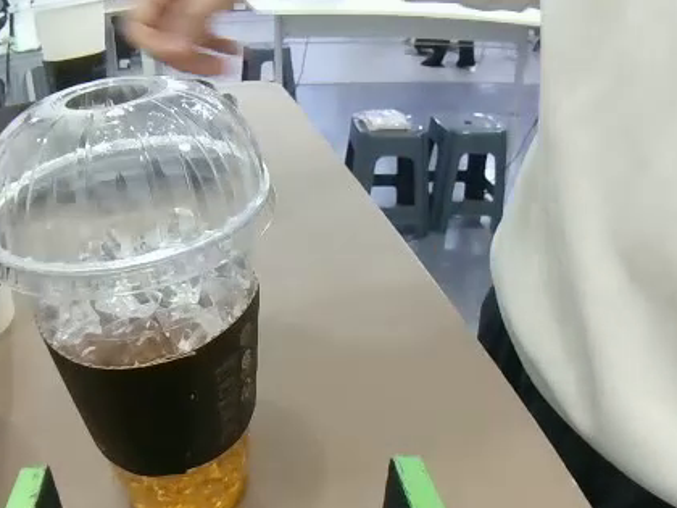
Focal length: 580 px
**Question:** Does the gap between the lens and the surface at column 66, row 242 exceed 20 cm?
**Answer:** nope

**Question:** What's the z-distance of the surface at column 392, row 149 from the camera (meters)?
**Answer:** ~2.14 m

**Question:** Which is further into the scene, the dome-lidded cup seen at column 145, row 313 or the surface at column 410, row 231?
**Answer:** the surface at column 410, row 231

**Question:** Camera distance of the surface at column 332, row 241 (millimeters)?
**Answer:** ~446 mm

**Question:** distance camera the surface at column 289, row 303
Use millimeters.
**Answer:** ~372 mm

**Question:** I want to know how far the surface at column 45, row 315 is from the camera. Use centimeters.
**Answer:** ~16 cm

